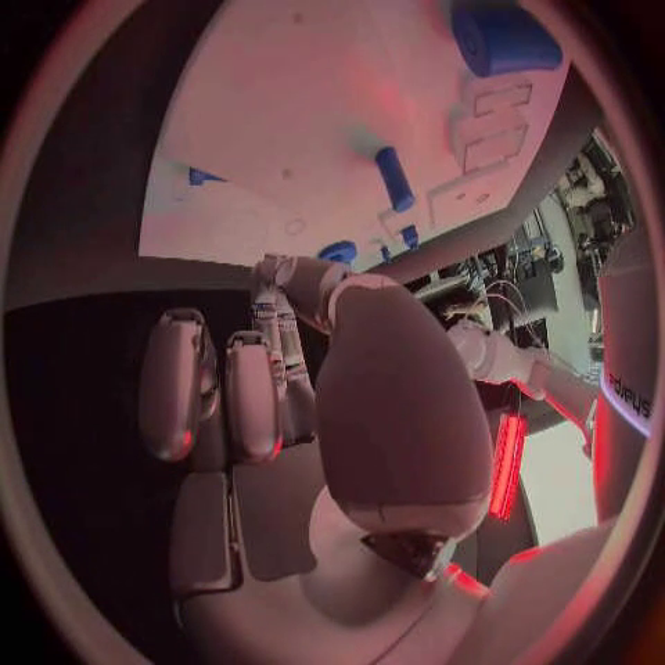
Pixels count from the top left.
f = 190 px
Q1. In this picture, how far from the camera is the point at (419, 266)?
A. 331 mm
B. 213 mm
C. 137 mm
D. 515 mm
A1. D. 515 mm

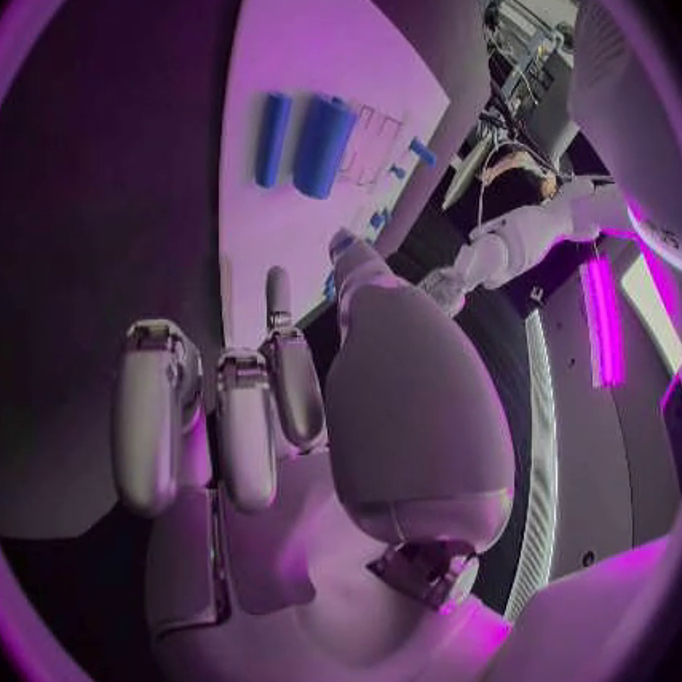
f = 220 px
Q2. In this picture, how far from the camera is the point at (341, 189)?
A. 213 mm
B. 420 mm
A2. A. 213 mm

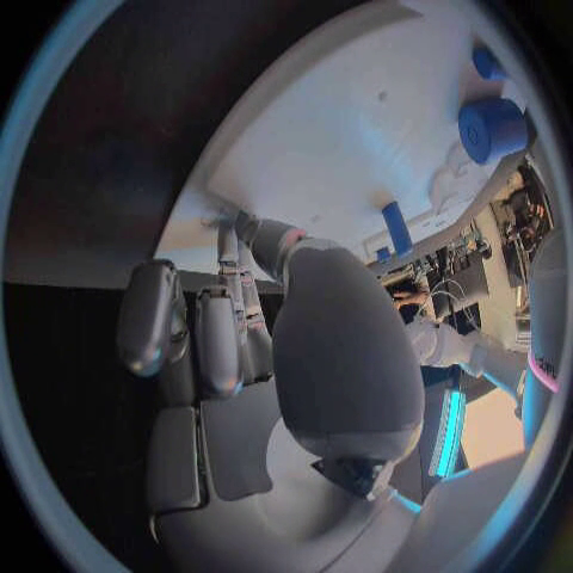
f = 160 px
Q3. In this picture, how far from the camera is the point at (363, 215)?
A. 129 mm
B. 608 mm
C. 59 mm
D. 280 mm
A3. A. 129 mm

